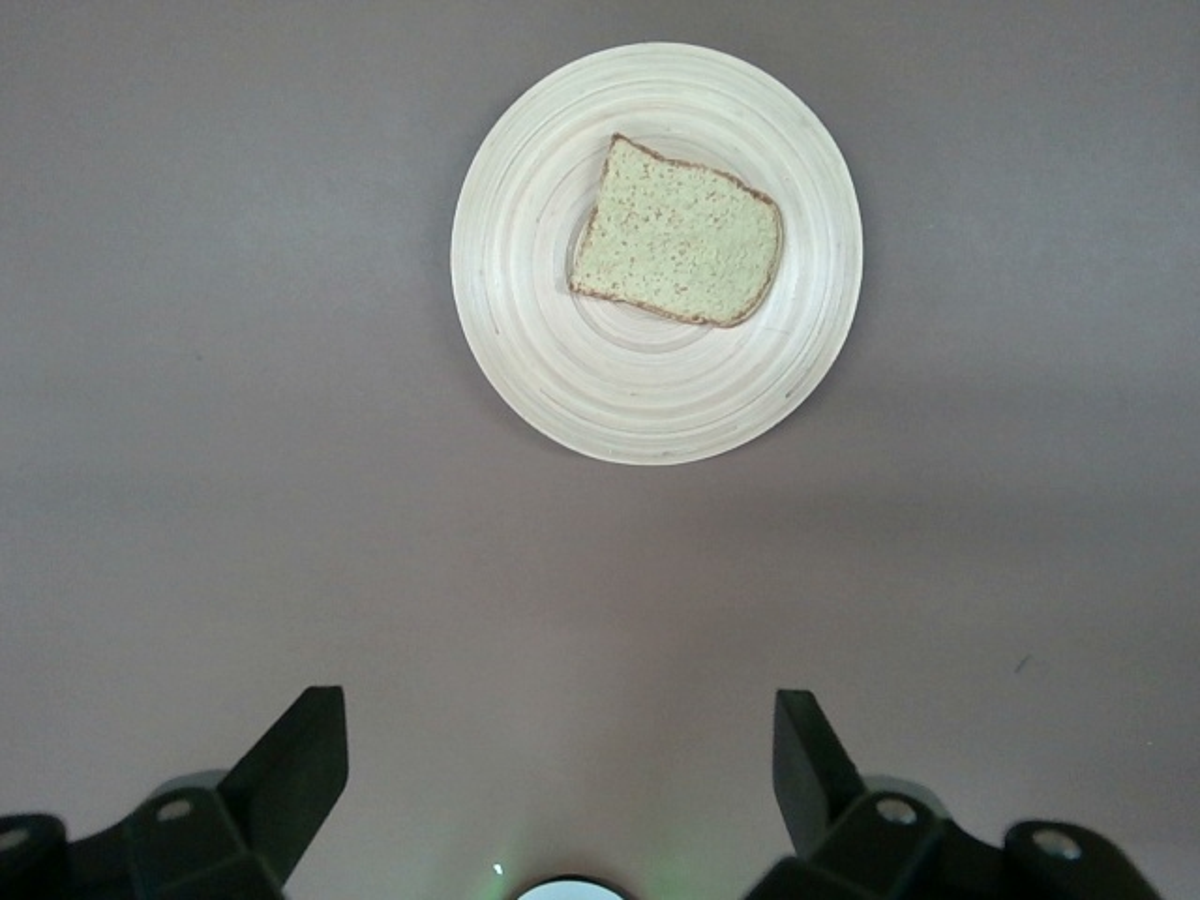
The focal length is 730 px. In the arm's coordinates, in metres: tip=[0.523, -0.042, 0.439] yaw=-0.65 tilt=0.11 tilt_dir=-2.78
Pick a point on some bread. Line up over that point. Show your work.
Bread: pixel (675, 229)
Where the gripper would land: (622, 442)
Gap right in the picture ≈ 0.042 m
Gap up in the picture ≈ 0.159 m
Picture right, in the arm's axes = (cos(yaw), sin(yaw)) = (cos(-0.65), sin(-0.65)) = (0.796, -0.605)
Picture up, in the arm's axes = (-sin(yaw), cos(yaw)) = (0.605, 0.796)
Move = gap right * picture right + gap up * picture up = 0.042 * (0.796, -0.605) + 0.159 * (0.605, 0.796) = (0.130, 0.101) m
New position = tip + move = (0.523, -0.042) + (0.130, 0.101) = (0.653, 0.059) m
Distance to move = sqrt(0.130^2 + 0.101^2) = 0.165 m
Lined up to begin with (within 0.02 m)? 0.165 >= 0.02, so no
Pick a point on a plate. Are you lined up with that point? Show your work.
Plate: pixel (565, 359)
Where the gripper would land: (622, 442)
Gap right in the picture ≈ -0.045 m
Gap up in the picture ≈ 0.065 m
Picture right, in the arm's axes = (cos(yaw), sin(yaw)) = (cos(-0.65), sin(-0.65)) = (0.796, -0.605)
Picture up, in the arm's axes = (-sin(yaw), cos(yaw)) = (0.605, 0.796)
Move = gap right * picture right + gap up * picture up = -0.045 * (0.796, -0.605) + 0.065 * (0.605, 0.796) = (0.004, 0.079) m
New position = tip + move = (0.523, -0.042) + (0.004, 0.079) = (0.527, 0.037) m
Distance to move = sqrt(0.004^2 + 0.079^2) = 0.079 m
Lined up (within 0.02 m)? 0.079 >= 0.02, so no
